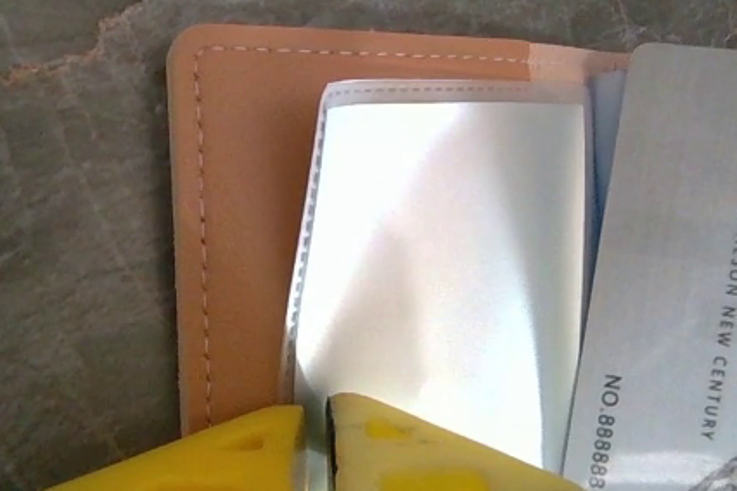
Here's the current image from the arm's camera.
### Is the list [the wallet, the silver card @ [730, 284]] already sorted by image x from largest to smallest, with x growing rightward?
No

### If a sheet were pulled sideways across the picture so it covered the silver card @ [730, 284] before the wallet, which side would it come from, right or left?
Right

